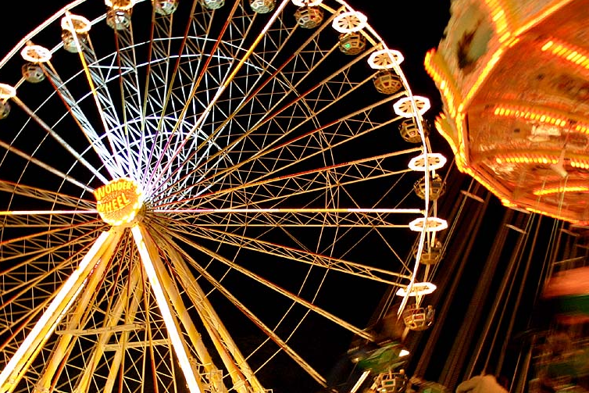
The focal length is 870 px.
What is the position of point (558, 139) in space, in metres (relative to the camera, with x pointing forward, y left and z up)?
(8.42, -2.60, 0.56)

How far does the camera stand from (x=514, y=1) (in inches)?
250

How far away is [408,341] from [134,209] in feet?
29.9

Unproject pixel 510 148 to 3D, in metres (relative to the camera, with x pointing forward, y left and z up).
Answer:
(8.74, -2.20, 0.49)

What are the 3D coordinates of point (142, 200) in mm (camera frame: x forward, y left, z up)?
(17708, 3070, -84)

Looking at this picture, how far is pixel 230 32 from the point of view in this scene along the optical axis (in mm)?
18288

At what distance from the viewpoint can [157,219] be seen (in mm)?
18118

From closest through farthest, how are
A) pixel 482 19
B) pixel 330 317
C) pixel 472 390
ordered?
pixel 482 19
pixel 472 390
pixel 330 317

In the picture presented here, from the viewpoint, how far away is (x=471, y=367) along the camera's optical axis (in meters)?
10.8

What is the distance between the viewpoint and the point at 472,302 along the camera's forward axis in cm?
1233

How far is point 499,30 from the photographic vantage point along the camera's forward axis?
6600 millimetres

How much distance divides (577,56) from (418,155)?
1096 centimetres

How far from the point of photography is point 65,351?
20.0 metres

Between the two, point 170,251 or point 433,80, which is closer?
point 433,80

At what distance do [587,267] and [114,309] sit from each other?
45.2 ft

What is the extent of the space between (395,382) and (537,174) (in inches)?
220

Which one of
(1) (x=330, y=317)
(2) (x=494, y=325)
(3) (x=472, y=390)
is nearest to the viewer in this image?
(3) (x=472, y=390)

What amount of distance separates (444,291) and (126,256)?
16829 millimetres

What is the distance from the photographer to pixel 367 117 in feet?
58.8

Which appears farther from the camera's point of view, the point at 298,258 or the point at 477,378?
the point at 298,258

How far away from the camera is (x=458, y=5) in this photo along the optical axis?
23.9ft

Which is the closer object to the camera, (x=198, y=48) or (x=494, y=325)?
(x=198, y=48)

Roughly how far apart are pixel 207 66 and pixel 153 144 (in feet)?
6.37
